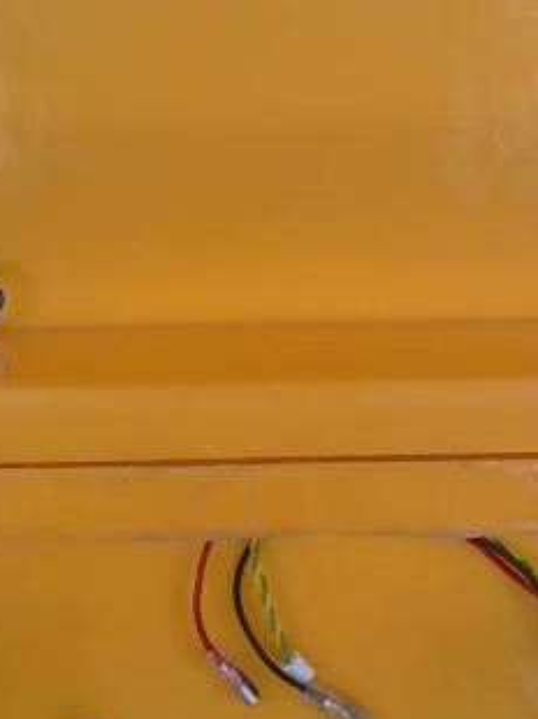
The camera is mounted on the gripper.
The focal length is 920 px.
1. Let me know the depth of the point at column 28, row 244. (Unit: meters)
0.232 meters
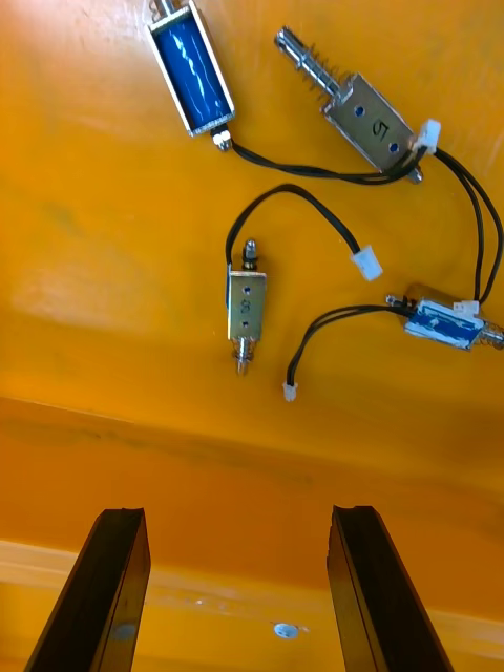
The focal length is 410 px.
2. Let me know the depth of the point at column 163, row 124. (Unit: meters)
0.136 meters
